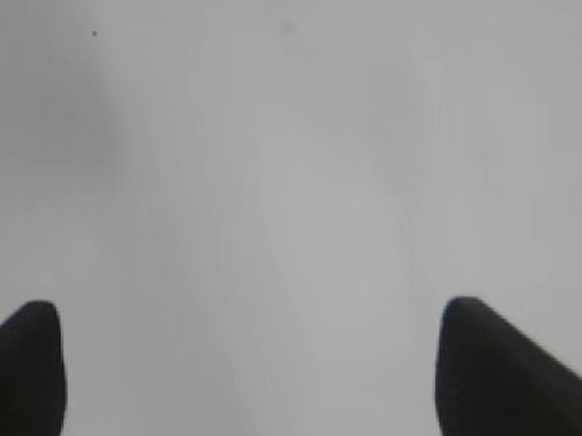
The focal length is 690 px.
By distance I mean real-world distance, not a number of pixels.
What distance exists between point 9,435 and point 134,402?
6.78 inches

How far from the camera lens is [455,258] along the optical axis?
245 millimetres

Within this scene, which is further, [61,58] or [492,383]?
[61,58]

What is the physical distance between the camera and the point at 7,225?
24.6 centimetres

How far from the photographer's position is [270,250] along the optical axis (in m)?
0.246

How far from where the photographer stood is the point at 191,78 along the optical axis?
0.753 ft

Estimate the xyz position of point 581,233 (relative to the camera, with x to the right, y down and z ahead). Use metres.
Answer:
(0.095, 0.004, 0.241)

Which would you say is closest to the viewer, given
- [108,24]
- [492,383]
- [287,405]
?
[492,383]

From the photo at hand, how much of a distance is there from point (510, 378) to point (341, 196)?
5.75 inches

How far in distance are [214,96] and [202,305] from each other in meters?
0.076

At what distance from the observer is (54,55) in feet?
0.751

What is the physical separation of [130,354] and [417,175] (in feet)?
0.400

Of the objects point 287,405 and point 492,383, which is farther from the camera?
point 287,405

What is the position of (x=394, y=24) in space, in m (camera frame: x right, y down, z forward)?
(0.034, -0.062, 0.223)

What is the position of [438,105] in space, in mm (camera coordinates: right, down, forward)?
(48, -37, 230)

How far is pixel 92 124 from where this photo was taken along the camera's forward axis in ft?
0.771

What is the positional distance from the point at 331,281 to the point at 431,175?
50 millimetres

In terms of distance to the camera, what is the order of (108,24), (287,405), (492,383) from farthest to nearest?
(287,405), (108,24), (492,383)

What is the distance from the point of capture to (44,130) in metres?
0.236

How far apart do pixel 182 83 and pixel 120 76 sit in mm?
22

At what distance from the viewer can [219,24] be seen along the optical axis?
8.84 inches

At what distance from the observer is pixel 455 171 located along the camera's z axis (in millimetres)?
236

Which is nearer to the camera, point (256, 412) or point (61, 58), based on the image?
point (61, 58)
